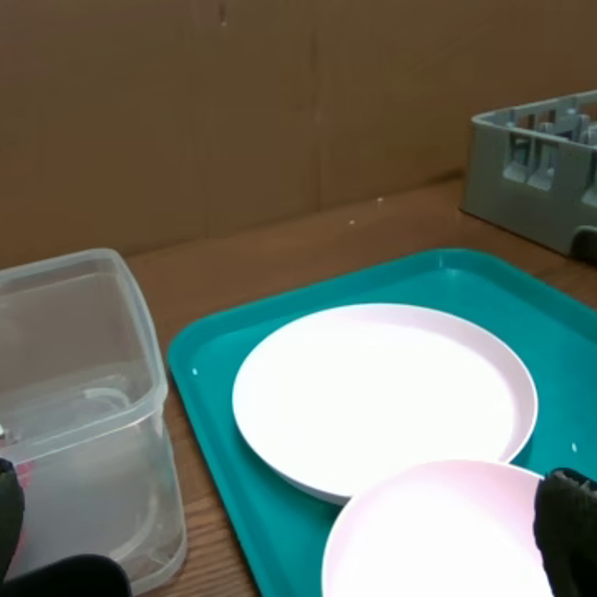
**Question:** Sideways distance, fingertips to the round white plate located at (382, 388)? A rough figure will do.
**Answer:** right by 67 millimetres

**Question:** Find the depth of the round white plate located at (382, 388). A rough figure will do.
**Answer:** 360 millimetres

